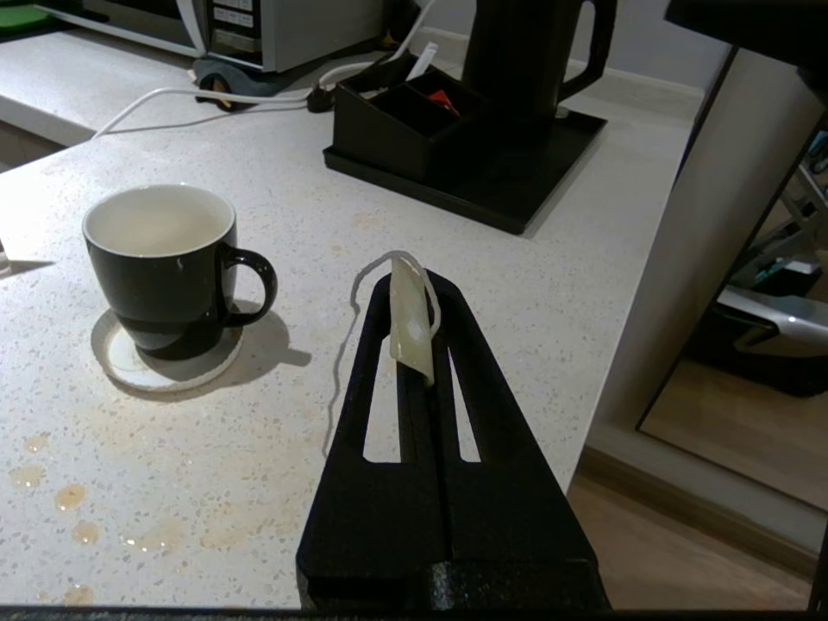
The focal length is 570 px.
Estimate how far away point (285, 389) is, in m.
0.385
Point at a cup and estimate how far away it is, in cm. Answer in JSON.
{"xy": [161, 227], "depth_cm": 37.8}
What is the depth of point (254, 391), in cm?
38.2
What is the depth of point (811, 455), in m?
1.402
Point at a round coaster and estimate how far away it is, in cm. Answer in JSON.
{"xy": [149, 373], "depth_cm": 38.4}
